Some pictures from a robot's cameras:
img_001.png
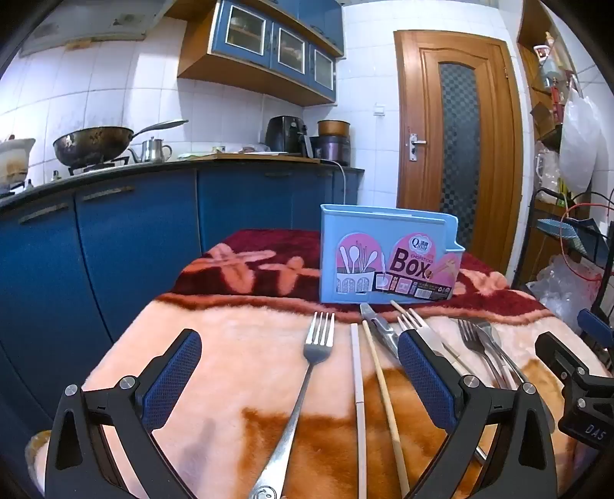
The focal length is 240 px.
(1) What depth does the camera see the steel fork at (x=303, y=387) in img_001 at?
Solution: 155 millimeters
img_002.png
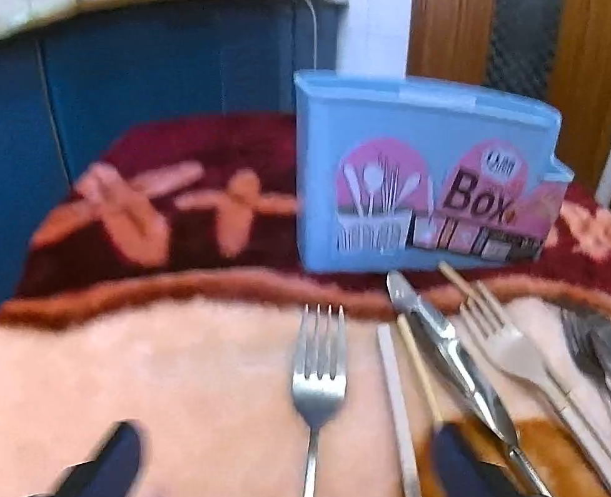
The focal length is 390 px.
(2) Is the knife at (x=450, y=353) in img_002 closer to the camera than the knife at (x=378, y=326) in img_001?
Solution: Yes
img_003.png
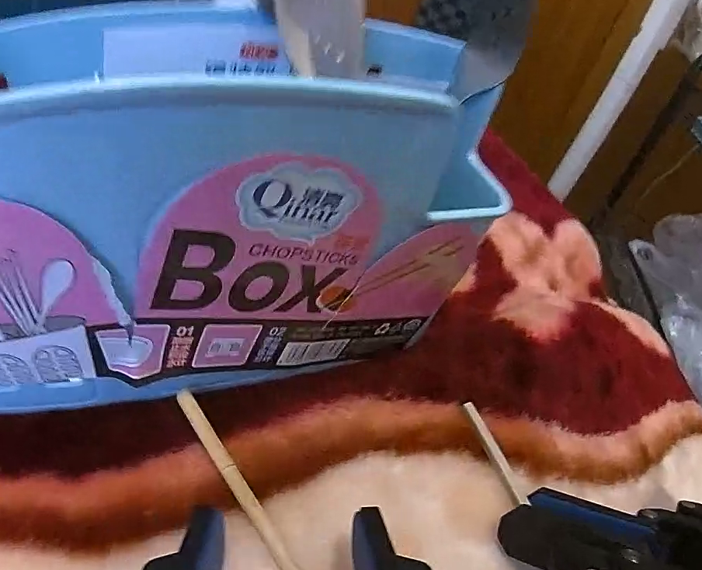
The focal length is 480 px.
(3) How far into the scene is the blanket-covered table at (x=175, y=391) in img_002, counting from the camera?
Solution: 155 millimeters
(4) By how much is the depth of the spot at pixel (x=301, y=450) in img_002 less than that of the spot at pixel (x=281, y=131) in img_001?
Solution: 1031 millimeters
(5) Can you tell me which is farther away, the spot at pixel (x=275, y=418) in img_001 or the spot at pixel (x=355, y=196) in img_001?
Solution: The spot at pixel (x=355, y=196) in img_001
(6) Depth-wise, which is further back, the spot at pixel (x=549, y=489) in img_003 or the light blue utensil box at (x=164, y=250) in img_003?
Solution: The spot at pixel (x=549, y=489) in img_003
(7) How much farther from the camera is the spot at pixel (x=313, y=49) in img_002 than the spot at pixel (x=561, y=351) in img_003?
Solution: 1036 millimeters
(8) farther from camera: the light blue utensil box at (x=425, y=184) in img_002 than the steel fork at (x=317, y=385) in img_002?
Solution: Yes
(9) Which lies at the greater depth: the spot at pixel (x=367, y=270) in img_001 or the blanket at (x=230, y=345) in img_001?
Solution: The spot at pixel (x=367, y=270) in img_001
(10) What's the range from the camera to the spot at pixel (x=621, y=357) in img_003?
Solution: 234 millimeters
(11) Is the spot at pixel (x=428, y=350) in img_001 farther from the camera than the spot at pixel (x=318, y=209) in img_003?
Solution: No
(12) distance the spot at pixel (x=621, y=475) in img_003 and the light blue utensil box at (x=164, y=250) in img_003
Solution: 203 millimeters
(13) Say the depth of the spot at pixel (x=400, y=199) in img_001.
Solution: 1395 millimeters
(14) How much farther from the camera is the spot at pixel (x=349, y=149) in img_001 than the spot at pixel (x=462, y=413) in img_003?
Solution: 1280 millimeters
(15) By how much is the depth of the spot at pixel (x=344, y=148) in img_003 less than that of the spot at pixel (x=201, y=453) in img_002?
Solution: 31 millimeters
